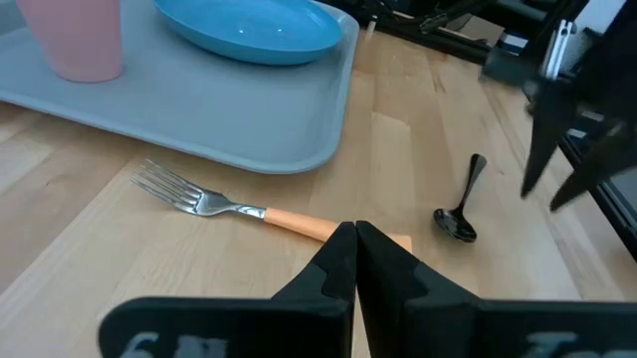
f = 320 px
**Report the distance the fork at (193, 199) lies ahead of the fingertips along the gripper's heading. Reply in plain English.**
To be level with the fork at (193, 199), the gripper must still advance 11.5 centimetres.

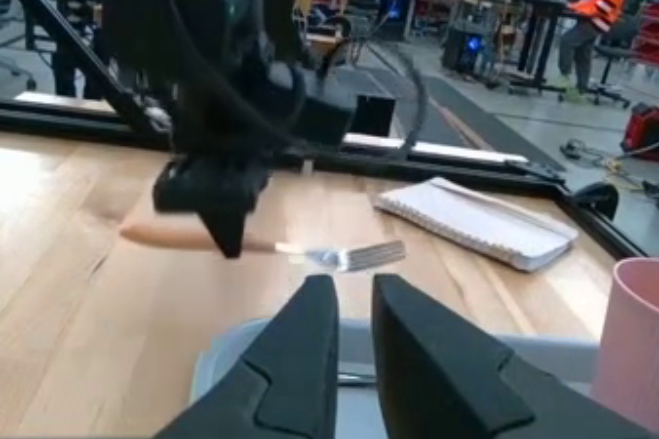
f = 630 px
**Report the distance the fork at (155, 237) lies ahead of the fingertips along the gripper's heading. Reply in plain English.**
To be level with the fork at (155, 237), the gripper must still advance 37.5 centimetres.

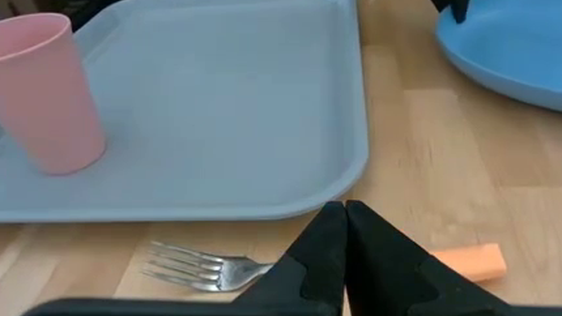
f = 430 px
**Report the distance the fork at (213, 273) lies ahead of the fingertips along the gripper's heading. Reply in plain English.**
To be level with the fork at (213, 273), the gripper must still advance 11.2 centimetres.

